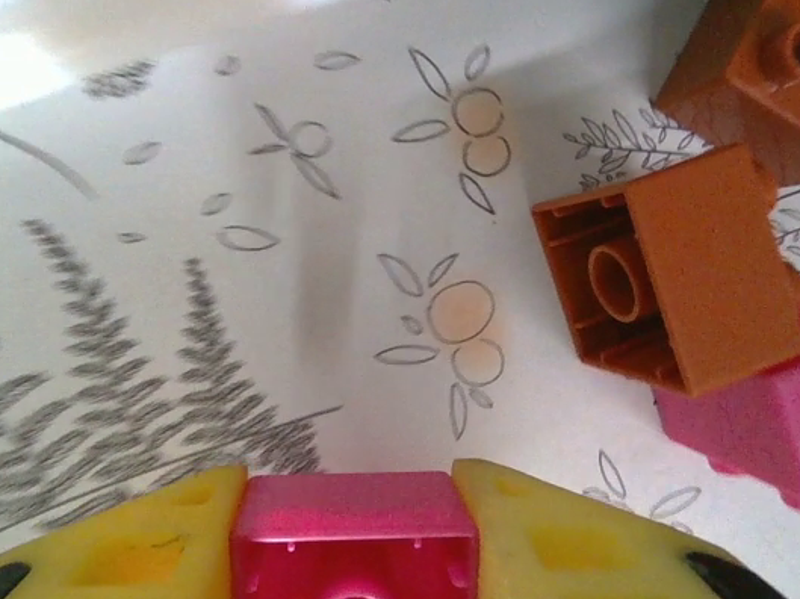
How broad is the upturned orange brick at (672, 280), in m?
0.036
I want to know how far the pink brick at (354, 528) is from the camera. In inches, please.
3.0
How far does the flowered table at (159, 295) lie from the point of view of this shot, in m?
0.104
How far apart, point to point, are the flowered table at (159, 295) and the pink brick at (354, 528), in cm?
5.3
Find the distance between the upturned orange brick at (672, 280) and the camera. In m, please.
0.080
